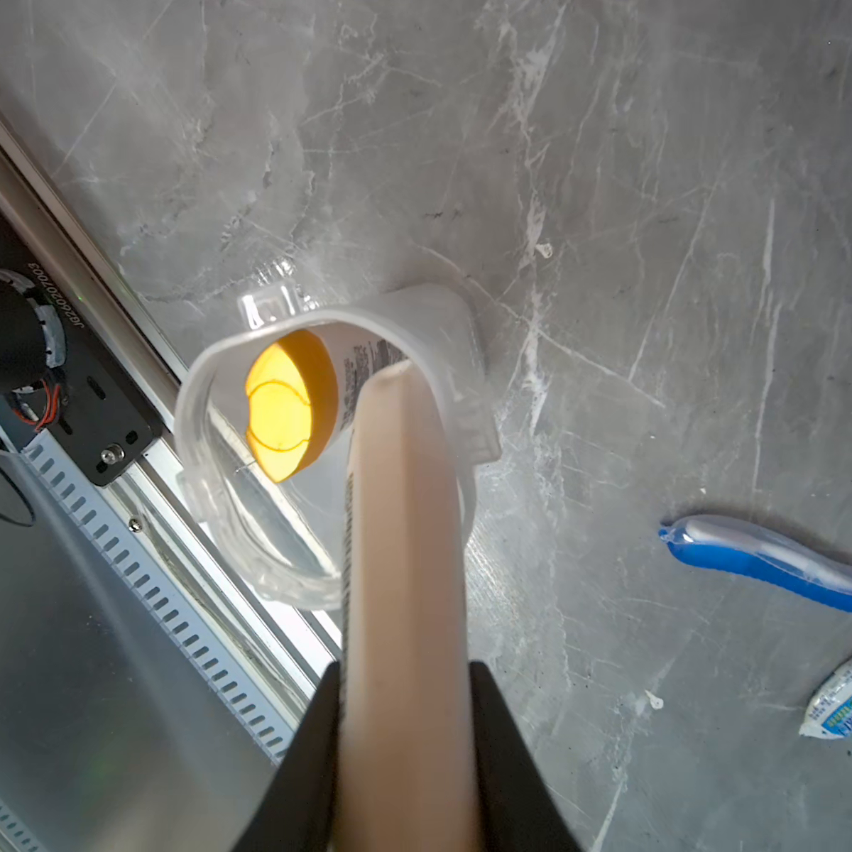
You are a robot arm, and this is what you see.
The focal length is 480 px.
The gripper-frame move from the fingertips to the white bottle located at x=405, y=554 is 0.001 m to the left, 0.032 m up and 0.000 m back.
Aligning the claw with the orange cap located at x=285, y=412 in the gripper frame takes 0.036 m to the left and 0.027 m up.
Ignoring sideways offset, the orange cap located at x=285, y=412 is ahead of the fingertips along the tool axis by 0.061 m.
